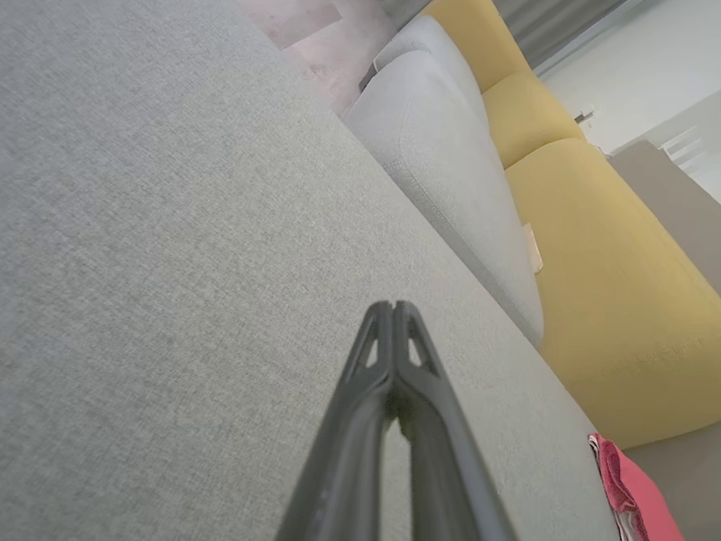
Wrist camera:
At what distance from the camera does the spot at pixel (331, 226) appear? A rough figure will do. Answer: 29 cm.
At what distance from the camera does the garment near (637, 506) appear? A rough figure will do. Answer: 47 cm.
At what distance from the camera does the spot at pixel (683, 91) appear? A rough figure will do. Answer: 174 cm.
At what distance from the camera does the spot at pixel (568, 21) appear? A rough figure will do. Answer: 317 cm.
At what distance from the camera does the spot at pixel (456, 60) appear? A rough figure will do. Answer: 210 cm.
At what distance from the camera does the spot at pixel (415, 257) appear? A rough figure will do. Answer: 37 cm.
Is the camera more than 60 cm away from the spot at pixel (617, 434)? Answer: Yes.
How far is the spot at pixel (331, 226) away from the garment near (637, 506)? A rough figure will do. Answer: 52 cm.
